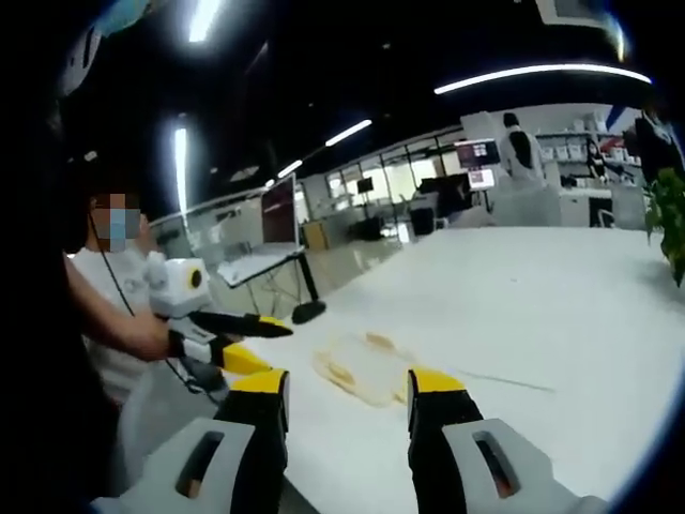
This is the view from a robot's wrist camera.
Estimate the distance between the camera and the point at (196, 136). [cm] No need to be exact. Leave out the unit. 234
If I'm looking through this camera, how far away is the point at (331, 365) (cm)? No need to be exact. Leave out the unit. 33
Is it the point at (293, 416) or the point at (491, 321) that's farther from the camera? point at (491, 321)
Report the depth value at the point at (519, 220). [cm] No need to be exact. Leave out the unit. 138
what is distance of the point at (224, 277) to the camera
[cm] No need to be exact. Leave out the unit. 66
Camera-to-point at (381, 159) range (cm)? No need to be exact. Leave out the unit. 500
